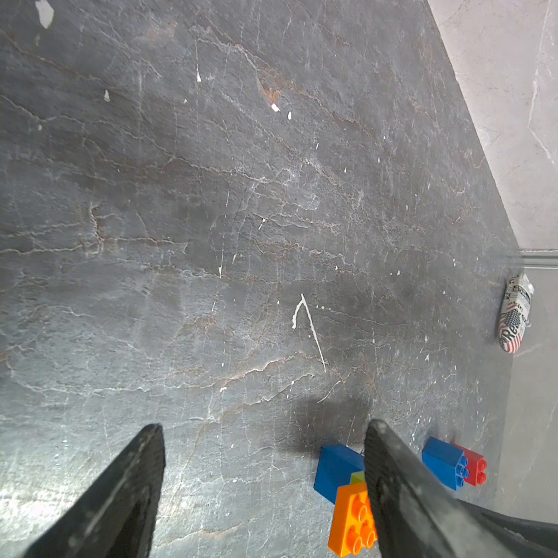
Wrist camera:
Need depth of the orange brick seen at <352, 519> from the camera. Tell me briefly.
Answer: Around 18.4 centimeters.
teleop check: sideways distance from claw to the orange brick seen at <352, 519>? Tell me briefly.
Answer: Looks like 5.3 centimeters right.
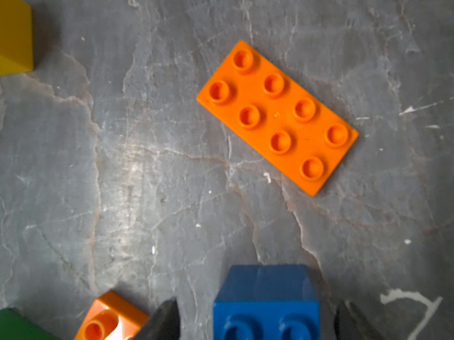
Need depth of the glossy blue brick seen at <266, 331> from the camera. Tell me briefly.
Answer: Around 7.5 centimeters.
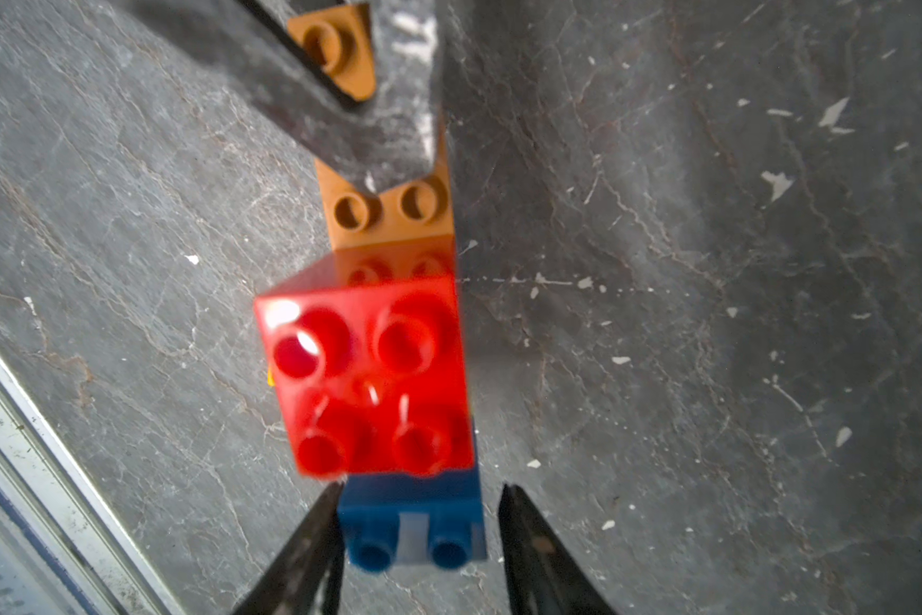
Need depth of the red brick seen at <373, 376> from the camera. Tell me briefly.
Answer: Around 5.7 centimeters.
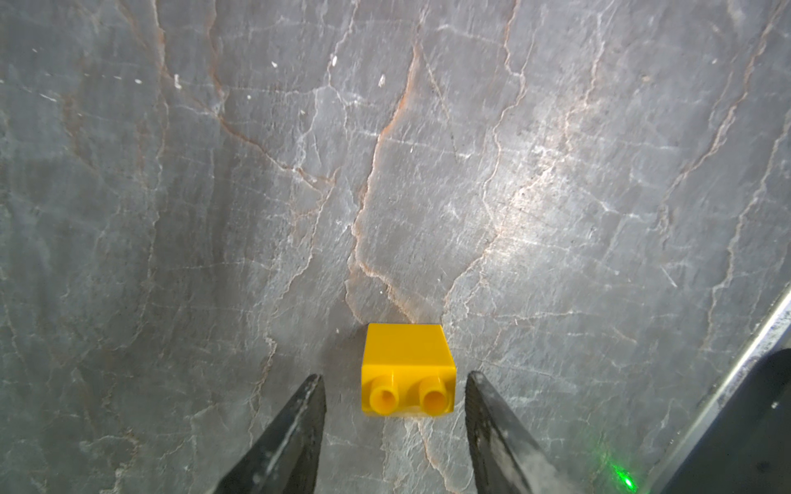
Need depth of the small yellow lego brick seen at <406, 369> from the camera. Tell me briefly.
Answer: Around 8.8 centimeters.
